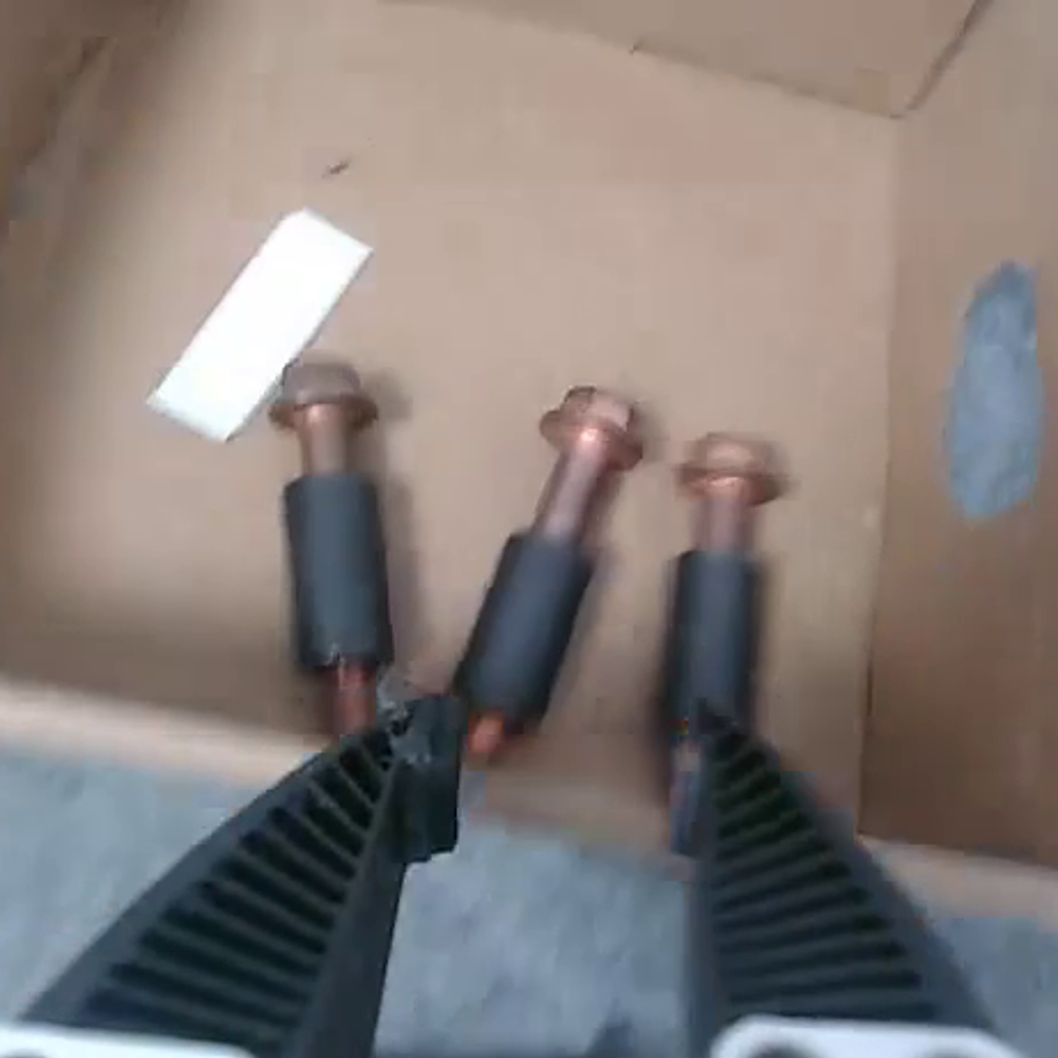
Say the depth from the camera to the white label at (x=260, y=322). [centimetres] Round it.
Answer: 21 centimetres
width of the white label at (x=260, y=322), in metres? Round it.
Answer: 0.02 metres
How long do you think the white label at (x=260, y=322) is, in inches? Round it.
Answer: 2 inches
